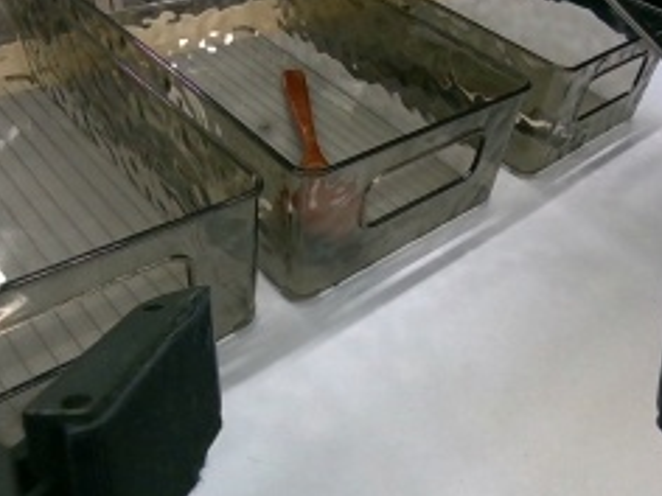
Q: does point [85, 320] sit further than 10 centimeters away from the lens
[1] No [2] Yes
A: [2]
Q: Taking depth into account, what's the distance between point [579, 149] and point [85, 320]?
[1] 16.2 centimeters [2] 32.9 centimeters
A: [2]
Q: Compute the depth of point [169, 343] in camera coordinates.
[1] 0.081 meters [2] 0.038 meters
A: [1]
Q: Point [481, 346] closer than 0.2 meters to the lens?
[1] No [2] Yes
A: [1]
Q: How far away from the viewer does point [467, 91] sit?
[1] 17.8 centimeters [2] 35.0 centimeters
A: [2]
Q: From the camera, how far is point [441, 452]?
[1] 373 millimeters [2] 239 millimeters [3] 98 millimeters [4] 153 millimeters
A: [2]
